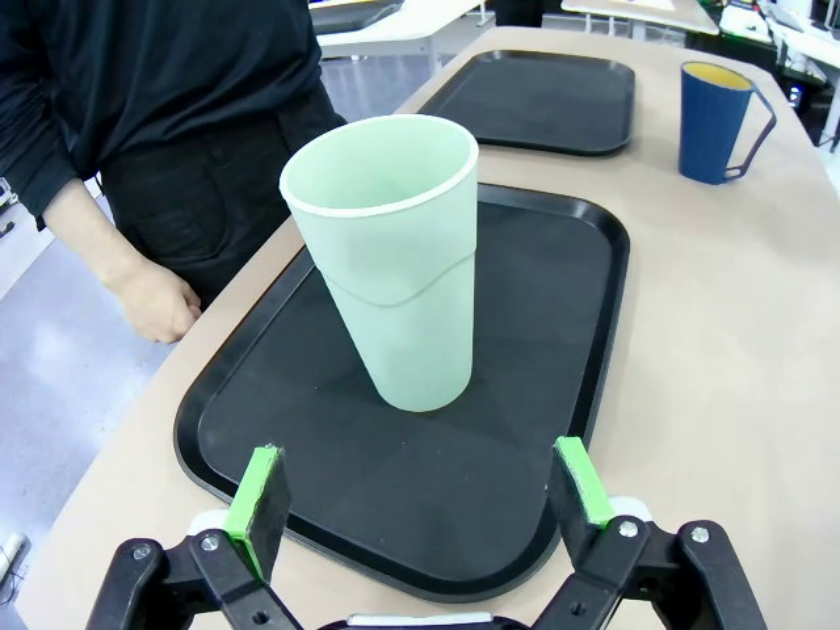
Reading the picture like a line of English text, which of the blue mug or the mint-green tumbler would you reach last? the blue mug
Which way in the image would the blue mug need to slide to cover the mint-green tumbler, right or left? left
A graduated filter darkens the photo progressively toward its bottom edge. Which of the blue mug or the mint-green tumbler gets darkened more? the mint-green tumbler
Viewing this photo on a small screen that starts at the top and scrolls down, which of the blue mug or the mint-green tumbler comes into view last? the mint-green tumbler
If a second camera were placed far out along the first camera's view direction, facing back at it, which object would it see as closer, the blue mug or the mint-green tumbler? the blue mug
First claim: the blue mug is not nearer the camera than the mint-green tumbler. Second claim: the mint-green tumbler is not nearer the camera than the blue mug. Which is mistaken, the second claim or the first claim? the second claim
